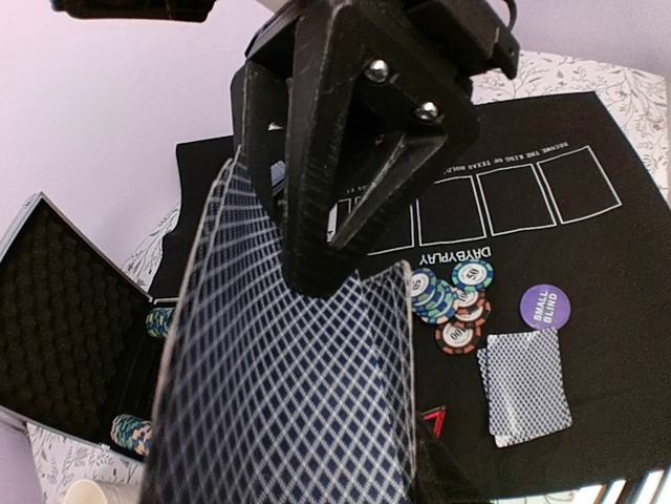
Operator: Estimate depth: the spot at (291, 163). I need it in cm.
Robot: Roughly 9.3 cm.
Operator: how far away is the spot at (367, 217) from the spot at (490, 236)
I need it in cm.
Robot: Roughly 27.5 cm.
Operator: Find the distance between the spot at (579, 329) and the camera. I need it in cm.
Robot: Roughly 24.5 cm.
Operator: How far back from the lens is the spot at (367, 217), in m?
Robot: Roughly 0.107 m.
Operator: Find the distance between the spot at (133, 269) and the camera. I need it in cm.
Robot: Roughly 55.3 cm.
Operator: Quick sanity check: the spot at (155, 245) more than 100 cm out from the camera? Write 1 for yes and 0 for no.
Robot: 0
